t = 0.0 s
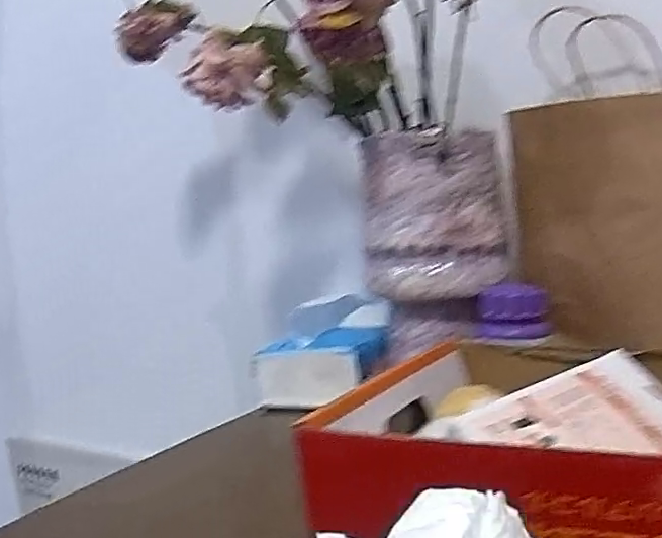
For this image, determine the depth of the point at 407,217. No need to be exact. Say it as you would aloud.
Six hundred forty-four millimetres.
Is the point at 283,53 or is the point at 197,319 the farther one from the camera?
The point at 197,319.
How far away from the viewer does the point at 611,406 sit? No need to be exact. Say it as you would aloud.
Four hundred eight millimetres.
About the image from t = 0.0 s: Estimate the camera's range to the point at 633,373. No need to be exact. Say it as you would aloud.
Four hundred forty millimetres.
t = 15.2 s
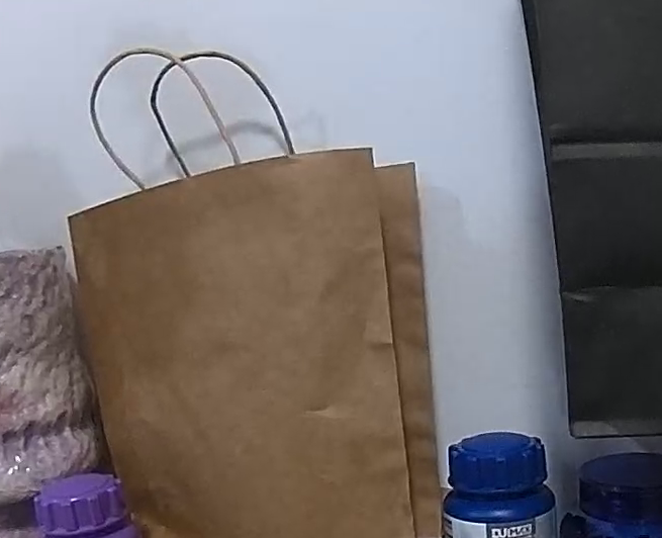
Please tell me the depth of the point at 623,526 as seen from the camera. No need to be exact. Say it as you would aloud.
Three hundred fifty-four millimetres.
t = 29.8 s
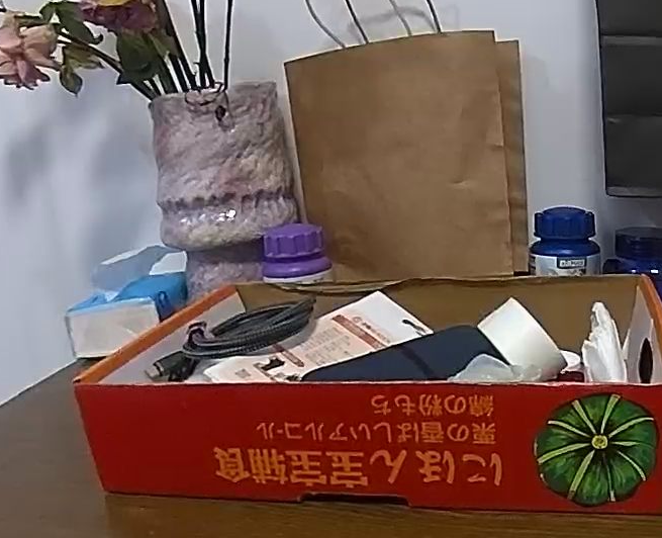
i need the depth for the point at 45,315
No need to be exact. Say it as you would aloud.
Nine hundred eighty-five millimetres.
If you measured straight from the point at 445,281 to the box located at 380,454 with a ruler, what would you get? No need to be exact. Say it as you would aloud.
Two hundred twenty-nine millimetres.
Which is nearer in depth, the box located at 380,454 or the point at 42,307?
The box located at 380,454.
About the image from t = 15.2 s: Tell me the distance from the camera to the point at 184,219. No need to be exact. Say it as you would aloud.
Four hundred nineteen millimetres.
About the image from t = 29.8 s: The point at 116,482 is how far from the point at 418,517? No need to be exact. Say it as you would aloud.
One hundred eighty-eight millimetres.
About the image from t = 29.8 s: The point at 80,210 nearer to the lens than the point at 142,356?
Nope.
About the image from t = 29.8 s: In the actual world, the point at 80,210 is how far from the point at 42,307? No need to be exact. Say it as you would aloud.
One hundred fifty-eight millimetres.
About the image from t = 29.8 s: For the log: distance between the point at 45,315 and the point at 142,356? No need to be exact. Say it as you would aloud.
Five hundred sixty-nine millimetres.
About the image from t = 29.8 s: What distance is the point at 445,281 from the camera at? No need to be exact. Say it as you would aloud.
Five hundred seventy-two millimetres.
